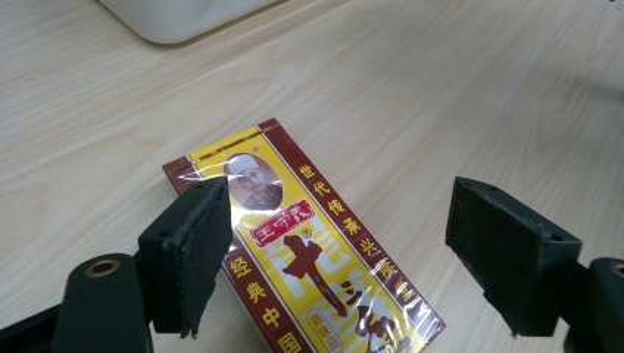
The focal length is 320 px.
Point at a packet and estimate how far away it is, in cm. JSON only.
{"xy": [331, 300], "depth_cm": 12.0}
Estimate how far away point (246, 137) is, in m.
0.15
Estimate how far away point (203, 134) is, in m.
0.18
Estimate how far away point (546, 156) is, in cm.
21.7
